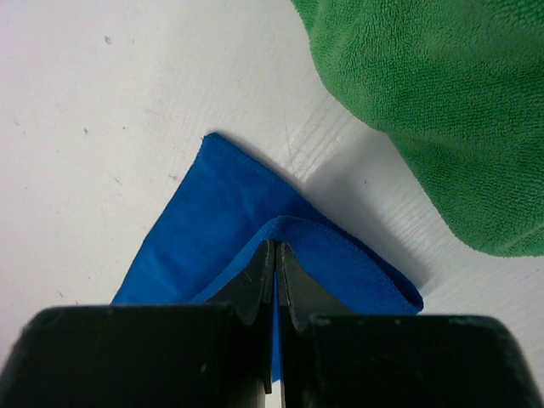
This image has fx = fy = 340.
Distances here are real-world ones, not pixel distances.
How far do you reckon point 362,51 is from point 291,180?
Around 89mm
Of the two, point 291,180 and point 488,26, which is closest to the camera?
Point 488,26
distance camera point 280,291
Around 91mm
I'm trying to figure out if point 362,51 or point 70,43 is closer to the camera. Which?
Point 362,51
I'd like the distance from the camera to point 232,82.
Around 179mm
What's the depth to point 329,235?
Around 186mm
